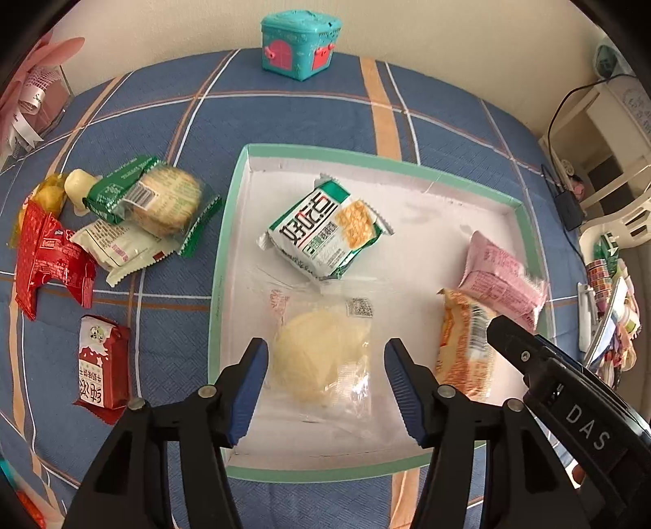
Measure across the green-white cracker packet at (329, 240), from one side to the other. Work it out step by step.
Real span: about 5.3 cm
Edge pixels: (294, 205), (351, 262)
Apparent span = sqrt((351 - 294)^2 + (262 - 205)^2) = 81 px
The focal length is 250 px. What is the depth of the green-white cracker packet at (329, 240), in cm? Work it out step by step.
Distance from the camera = focal length * real span / apparent span = 250 * 5.3 / 81 = 16.4 cm
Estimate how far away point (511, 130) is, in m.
0.310
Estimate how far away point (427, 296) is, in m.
0.188
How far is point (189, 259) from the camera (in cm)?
16.6
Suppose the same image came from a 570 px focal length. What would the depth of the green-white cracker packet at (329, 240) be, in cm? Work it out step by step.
Distance from the camera = focal length * real span / apparent span = 570 * 5.3 / 81 = 37.3 cm
